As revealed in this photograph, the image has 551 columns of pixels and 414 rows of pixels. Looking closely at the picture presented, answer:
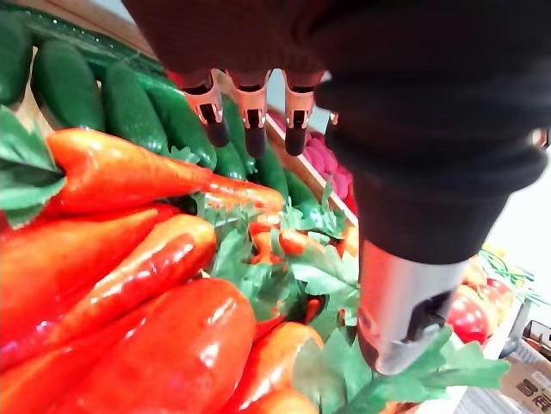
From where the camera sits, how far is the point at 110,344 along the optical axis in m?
0.096

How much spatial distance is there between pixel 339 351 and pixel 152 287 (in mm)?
93

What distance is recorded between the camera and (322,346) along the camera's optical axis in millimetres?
131

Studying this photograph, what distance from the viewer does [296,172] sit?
1.376 ft

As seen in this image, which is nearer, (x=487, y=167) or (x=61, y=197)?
(x=487, y=167)

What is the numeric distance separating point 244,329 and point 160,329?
3.4 cm

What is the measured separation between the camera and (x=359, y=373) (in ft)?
0.411

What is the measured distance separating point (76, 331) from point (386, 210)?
0.115 meters

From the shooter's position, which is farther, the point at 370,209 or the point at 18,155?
the point at 18,155

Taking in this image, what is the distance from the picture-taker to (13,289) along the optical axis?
83 millimetres

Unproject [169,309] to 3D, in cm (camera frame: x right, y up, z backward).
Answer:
(-4.6, -3.8, -10.5)

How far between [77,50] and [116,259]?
296mm

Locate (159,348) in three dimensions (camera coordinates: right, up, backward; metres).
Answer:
(-0.044, -0.047, -0.091)

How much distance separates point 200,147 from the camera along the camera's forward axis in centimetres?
29.6

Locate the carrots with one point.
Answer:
[130, 172]

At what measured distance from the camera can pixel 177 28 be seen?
0.070 metres

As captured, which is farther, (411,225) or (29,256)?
(29,256)

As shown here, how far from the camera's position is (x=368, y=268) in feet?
0.279
